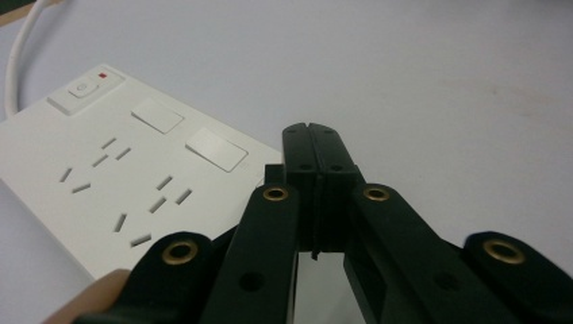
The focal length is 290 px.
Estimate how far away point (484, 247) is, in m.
0.061
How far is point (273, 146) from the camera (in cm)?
16.9
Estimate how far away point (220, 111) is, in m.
0.191
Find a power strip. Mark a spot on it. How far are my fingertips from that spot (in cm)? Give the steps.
Where the fingertips would meet: pixel (313, 178), depth ≈ 11.2 cm
Power strip: pixel (127, 170), depth ≈ 13.4 cm
Forward = object depth - fingertip depth = 13.4 - 11.2 = 2.2 cm
Right of the fingertips ≈ -8.3 cm
Down from the fingertips ≈ -0.2 cm
Total distance = √(forward² + right² + down²) = √(2.2² + (-8.3)² + (-0.2)²) = 8.6 cm
